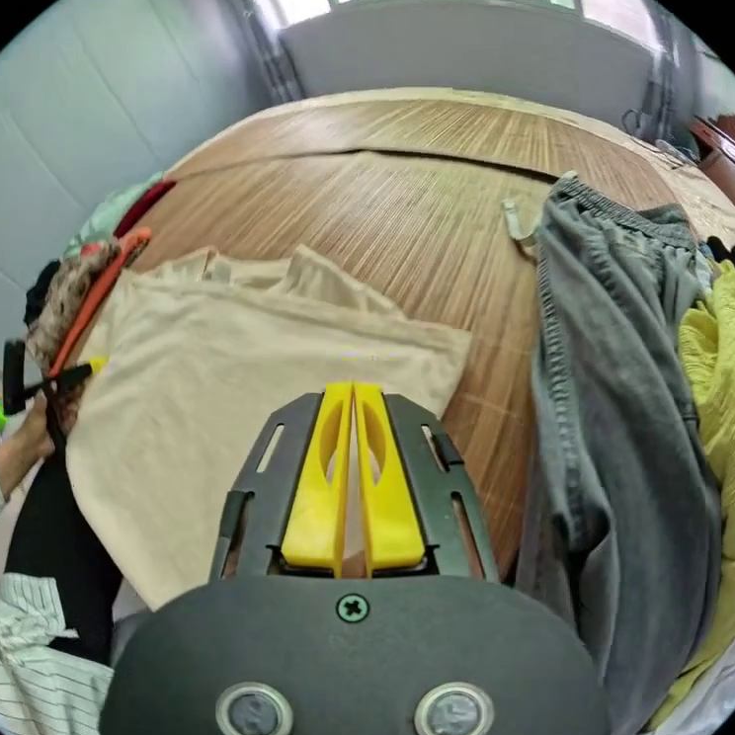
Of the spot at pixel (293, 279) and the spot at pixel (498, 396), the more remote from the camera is the spot at pixel (293, 279).
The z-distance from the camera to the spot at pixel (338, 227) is 0.347 m.
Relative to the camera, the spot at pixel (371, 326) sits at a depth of 0.242 m.
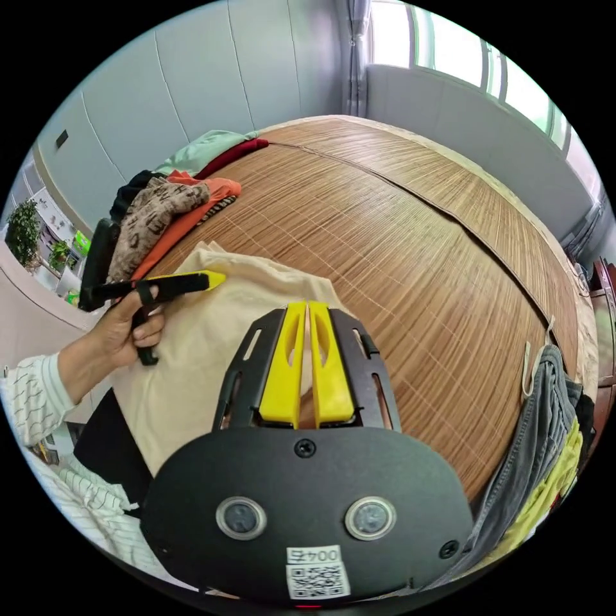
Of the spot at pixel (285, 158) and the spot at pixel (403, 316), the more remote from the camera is the spot at pixel (285, 158).
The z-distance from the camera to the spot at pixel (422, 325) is 0.226 m.
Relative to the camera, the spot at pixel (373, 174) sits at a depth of 0.381 m.
